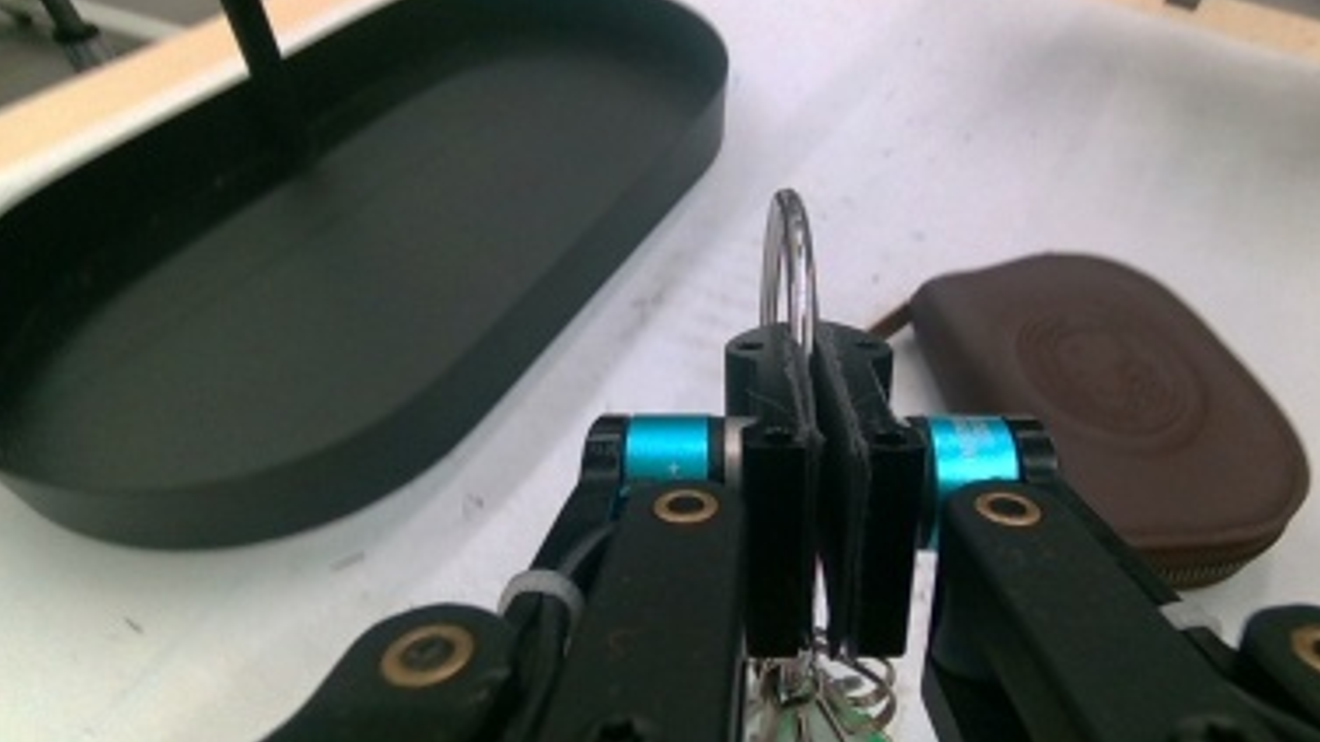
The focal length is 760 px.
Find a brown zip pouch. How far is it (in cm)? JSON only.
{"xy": [1062, 341], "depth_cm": 22.5}
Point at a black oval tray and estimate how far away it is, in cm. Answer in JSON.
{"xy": [274, 320], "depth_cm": 24.4}
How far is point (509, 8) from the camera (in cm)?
35.5
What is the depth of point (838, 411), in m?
0.091
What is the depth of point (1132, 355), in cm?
22.3
